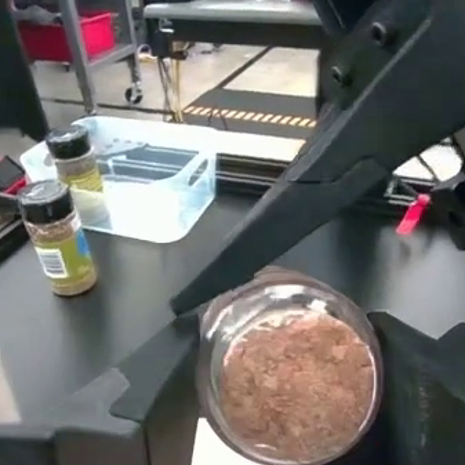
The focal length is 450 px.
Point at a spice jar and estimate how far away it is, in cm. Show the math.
Pixel: (51, 218)
Edge pixels: (37, 182), (78, 293)
Span in the image = sqrt((78 - 37)^2 + (293 - 182)^2) = 118 px
Actual span ≈ 10.8 cm
Distance from the camera = focal length * actual span / span in the image = 450 * 10.8 / 118 = 41.2 cm
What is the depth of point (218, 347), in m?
0.083
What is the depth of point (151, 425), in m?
0.064
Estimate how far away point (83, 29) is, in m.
2.687
